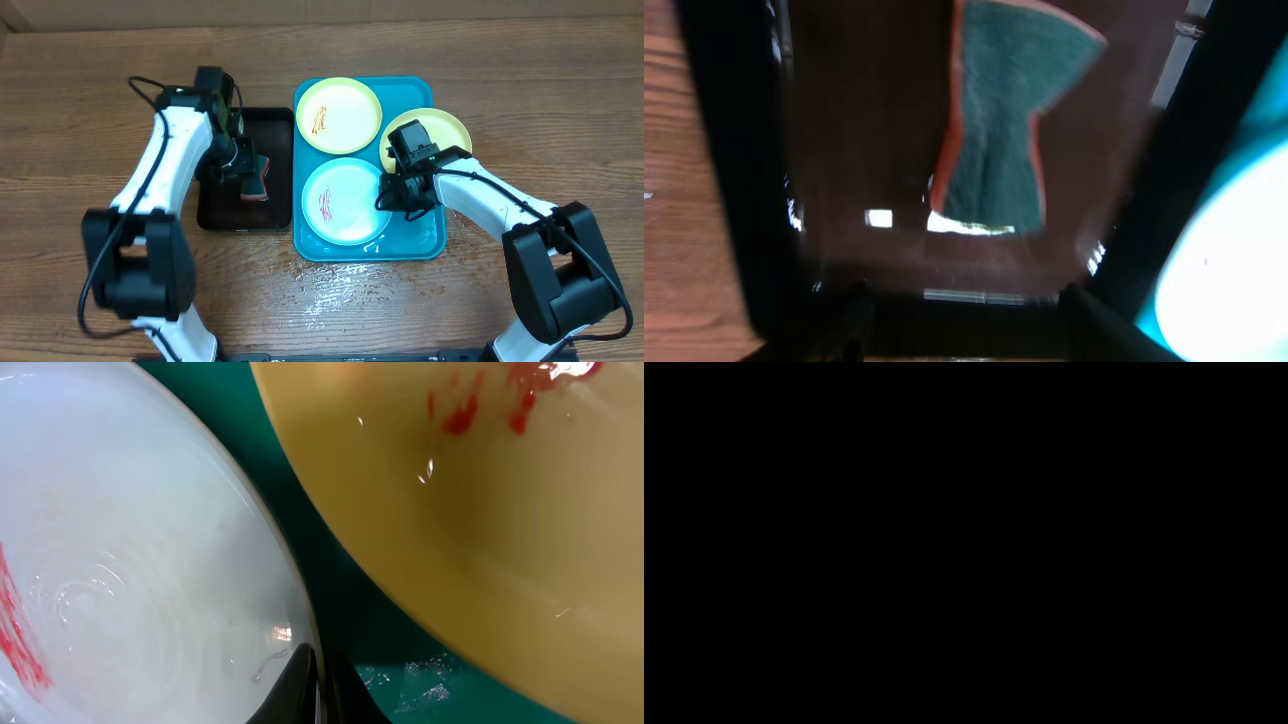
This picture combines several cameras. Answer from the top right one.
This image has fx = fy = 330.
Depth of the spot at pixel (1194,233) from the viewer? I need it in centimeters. about 18.6 centimeters
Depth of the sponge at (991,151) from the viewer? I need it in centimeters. about 13.1 centimeters
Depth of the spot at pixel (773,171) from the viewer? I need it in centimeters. about 15.3 centimeters
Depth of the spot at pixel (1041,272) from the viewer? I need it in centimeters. about 19.2 centimeters
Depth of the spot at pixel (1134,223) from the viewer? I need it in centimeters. about 17.9 centimeters
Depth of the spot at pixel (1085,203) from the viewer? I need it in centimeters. about 17.1 centimeters
